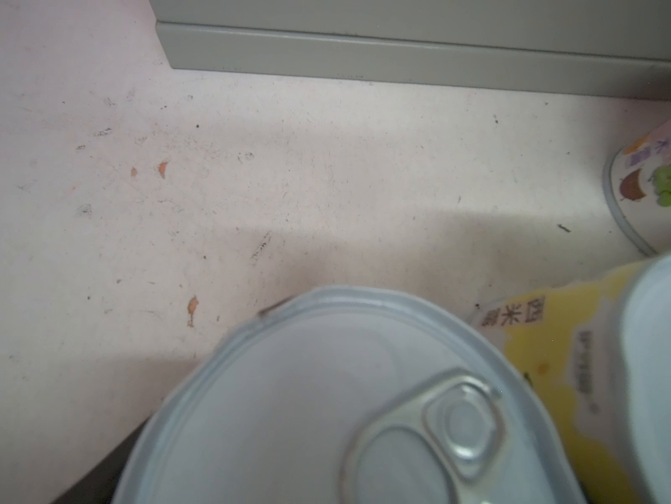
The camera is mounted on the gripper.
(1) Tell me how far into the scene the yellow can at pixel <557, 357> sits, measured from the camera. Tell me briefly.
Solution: Approximately 7.0cm.
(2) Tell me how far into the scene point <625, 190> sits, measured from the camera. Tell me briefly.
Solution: Approximately 14.5cm.
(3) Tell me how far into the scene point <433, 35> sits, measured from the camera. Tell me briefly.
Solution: Approximately 14.0cm.
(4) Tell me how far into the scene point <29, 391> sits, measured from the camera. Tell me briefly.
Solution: Approximately 9.2cm.
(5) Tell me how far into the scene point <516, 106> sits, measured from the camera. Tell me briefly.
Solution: Approximately 16.6cm.
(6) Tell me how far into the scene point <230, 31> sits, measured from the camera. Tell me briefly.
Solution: Approximately 13.0cm.
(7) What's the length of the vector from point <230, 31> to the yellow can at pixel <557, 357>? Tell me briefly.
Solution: approx 17.0cm
